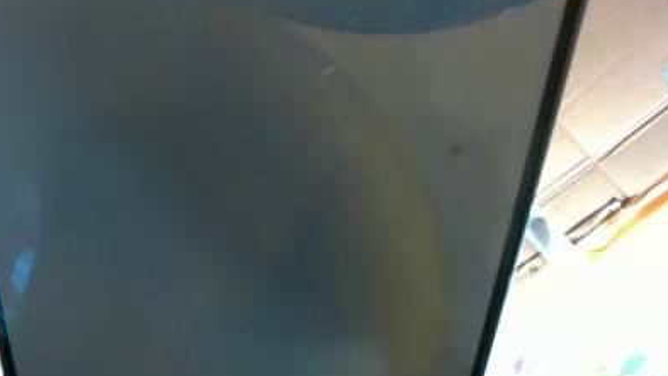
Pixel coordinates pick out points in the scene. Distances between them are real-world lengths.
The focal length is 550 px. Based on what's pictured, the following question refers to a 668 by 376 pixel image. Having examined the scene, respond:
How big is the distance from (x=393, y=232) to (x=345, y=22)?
1.08 inches

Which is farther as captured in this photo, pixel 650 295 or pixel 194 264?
pixel 650 295

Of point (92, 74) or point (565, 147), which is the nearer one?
point (92, 74)

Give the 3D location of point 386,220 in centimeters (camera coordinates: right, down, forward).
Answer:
(0.7, 0.4, 7.5)

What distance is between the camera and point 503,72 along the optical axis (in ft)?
0.234

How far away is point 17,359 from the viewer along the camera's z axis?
7.4 centimetres

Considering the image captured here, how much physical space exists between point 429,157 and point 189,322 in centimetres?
4.0

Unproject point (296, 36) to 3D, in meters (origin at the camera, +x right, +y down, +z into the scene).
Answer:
(-0.005, -0.018, 0.066)

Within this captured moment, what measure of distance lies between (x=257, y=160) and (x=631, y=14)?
96.0cm

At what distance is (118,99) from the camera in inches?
2.56

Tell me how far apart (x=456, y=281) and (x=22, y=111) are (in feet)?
0.202

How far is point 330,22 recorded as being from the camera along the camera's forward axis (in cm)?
6.6

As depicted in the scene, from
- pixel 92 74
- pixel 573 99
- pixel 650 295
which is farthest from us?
pixel 650 295

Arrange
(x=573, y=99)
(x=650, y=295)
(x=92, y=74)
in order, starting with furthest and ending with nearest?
(x=650, y=295), (x=573, y=99), (x=92, y=74)

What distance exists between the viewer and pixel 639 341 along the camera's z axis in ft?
3.746

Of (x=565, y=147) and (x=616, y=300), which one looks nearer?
(x=565, y=147)

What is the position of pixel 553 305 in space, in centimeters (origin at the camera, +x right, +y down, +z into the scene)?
(41.6, 22.8, 111.5)

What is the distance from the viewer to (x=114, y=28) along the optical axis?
0.206ft

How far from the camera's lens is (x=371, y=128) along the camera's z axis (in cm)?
7.1

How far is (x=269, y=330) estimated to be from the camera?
7.8 centimetres

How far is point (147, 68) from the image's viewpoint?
6.5 centimetres

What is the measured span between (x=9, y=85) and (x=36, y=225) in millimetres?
18
